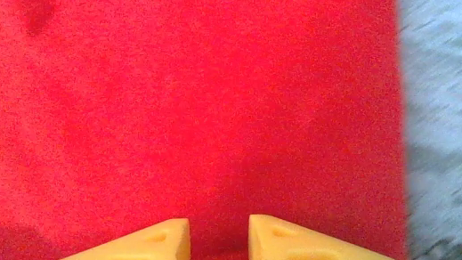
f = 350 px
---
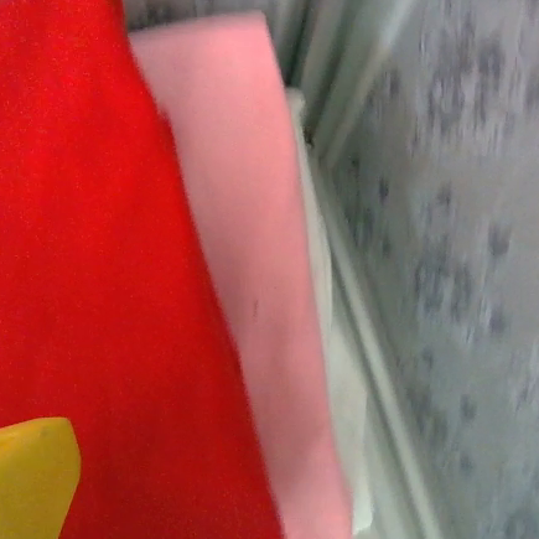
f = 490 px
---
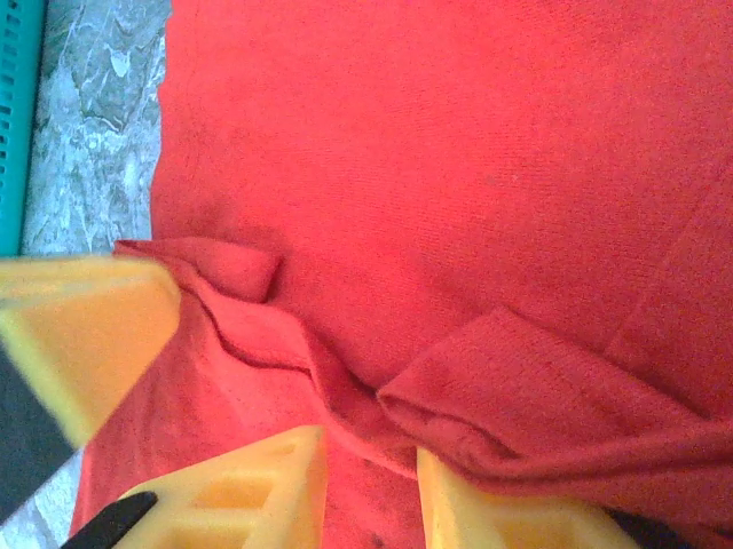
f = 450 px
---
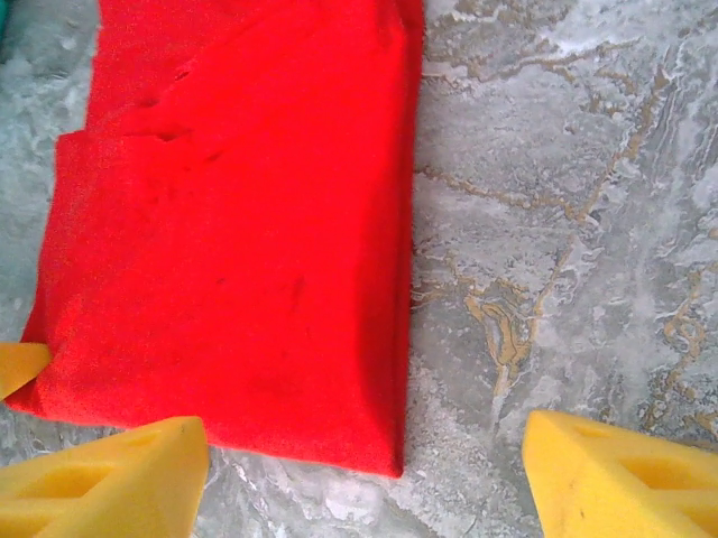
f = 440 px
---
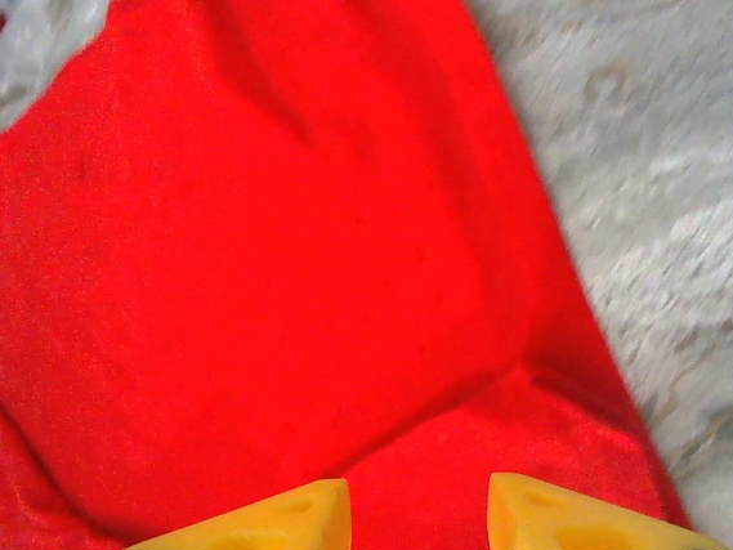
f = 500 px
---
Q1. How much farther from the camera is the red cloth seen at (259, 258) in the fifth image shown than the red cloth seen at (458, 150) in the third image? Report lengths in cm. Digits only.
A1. 14.9

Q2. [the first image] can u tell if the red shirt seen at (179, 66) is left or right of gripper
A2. left

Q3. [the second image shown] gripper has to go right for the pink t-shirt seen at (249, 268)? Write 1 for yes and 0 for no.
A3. 0

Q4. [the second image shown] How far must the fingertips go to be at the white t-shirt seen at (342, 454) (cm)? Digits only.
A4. 9.0

